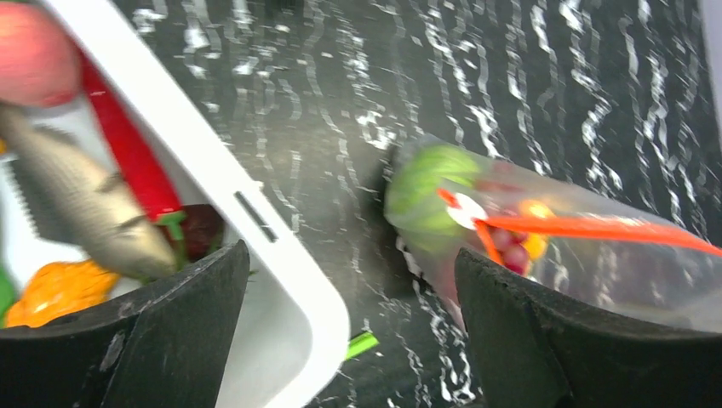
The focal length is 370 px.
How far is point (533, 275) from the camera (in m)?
0.45
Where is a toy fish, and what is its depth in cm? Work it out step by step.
Pixel: (101, 212)
Edge pixels: (57, 210), (109, 173)
Apparent size = √((109 - 57)² + (210 - 173)²) = 64 px
True size ≈ 4.7 cm
Depth = focal length · true size / apparent size = 370 · 4.7 / 64 = 27.2 cm
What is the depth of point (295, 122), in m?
0.36
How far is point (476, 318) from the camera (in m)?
0.12
